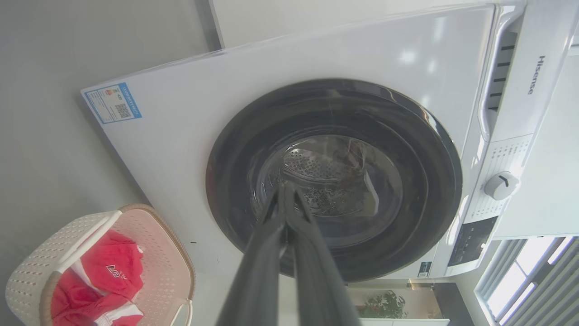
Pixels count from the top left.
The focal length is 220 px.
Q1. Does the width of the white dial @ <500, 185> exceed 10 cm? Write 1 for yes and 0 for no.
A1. 0

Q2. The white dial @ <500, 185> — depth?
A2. Around 16.3 in.

